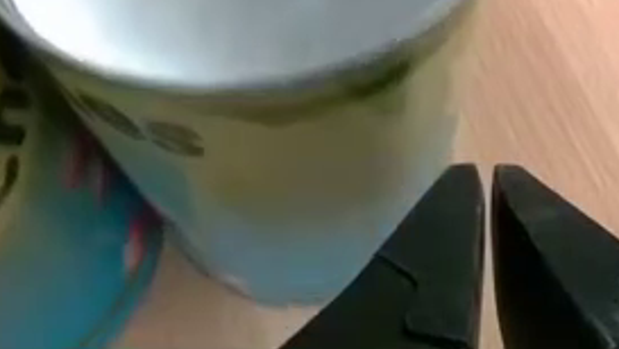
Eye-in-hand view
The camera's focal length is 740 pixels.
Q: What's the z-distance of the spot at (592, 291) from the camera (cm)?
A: 7cm
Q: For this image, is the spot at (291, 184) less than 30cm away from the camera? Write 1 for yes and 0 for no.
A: 1
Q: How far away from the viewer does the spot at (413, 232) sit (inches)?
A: 3in
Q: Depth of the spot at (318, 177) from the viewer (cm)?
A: 11cm
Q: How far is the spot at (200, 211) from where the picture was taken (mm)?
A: 124mm
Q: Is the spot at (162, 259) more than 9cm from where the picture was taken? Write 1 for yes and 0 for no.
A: 1
